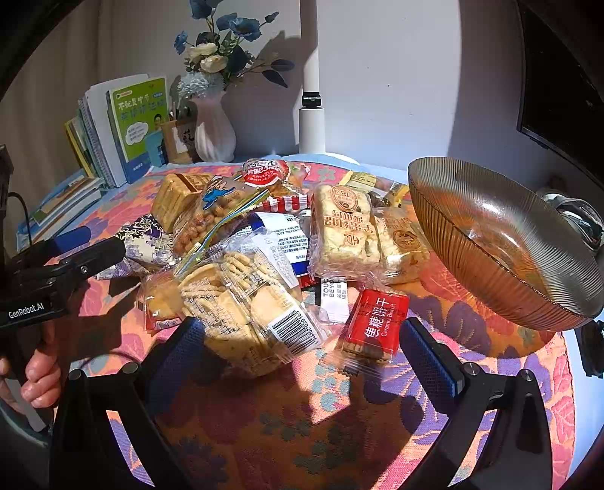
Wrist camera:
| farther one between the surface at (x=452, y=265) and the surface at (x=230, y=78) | The surface at (x=230, y=78) |
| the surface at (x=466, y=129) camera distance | 30.9 cm |
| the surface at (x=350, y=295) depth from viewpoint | 18.4 cm |
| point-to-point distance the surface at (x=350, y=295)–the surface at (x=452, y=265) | 8.4 cm |
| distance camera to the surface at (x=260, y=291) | 12.6 cm |
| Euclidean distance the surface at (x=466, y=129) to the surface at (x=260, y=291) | 46.0 cm |
